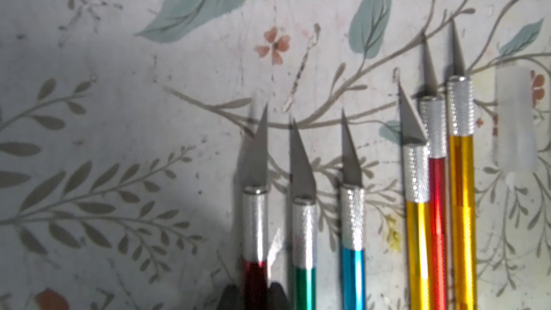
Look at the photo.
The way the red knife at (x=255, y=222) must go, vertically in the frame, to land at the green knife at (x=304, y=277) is down.
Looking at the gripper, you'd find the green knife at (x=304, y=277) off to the right in this shot.
